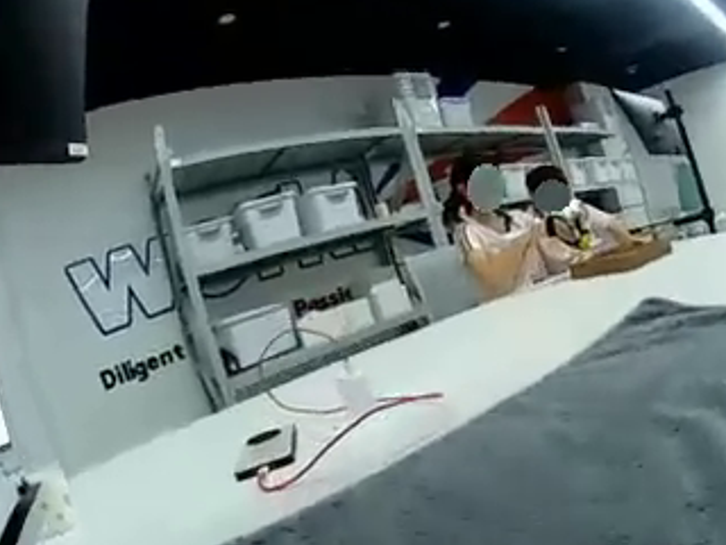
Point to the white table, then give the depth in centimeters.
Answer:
[153,496], 56.2 centimeters

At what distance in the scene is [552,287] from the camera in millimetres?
1410

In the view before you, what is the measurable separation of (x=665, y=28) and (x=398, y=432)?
500.2 centimetres

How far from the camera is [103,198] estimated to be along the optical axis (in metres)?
2.56

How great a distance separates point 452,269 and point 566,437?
1684mm

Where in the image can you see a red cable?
[352,425]

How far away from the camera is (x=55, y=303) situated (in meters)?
2.31

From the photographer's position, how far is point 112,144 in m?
2.64

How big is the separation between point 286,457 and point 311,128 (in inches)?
122.06

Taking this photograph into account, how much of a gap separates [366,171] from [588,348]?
3.01 m

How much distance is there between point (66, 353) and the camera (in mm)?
2290

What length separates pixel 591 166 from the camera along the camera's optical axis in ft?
13.05

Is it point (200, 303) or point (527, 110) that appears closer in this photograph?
point (200, 303)

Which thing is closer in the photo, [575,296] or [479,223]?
[575,296]

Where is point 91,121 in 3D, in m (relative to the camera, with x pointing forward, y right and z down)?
(2.594, -1.729, -1.017)

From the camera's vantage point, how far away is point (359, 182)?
341.9 cm

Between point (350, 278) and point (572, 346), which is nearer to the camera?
point (572, 346)

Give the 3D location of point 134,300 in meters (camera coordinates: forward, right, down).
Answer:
(2.549, -1.320, 0.113)

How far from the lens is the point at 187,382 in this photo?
2605 mm

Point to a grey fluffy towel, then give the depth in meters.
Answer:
(629, 441), 0.298 meters
